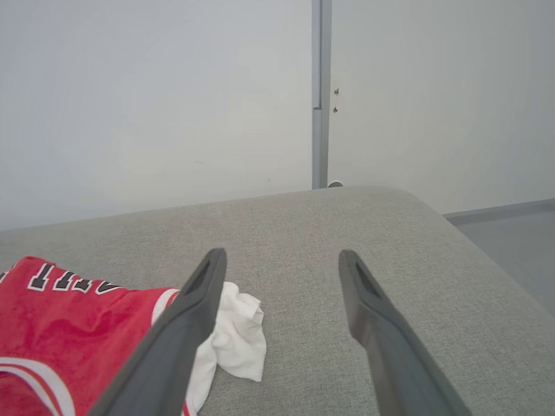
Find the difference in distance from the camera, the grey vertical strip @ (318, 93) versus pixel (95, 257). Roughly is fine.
Looks like 26 cm.
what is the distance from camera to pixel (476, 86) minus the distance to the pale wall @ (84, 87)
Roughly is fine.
It's 22 cm farther away.
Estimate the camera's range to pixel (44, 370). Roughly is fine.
It's 20 cm away.
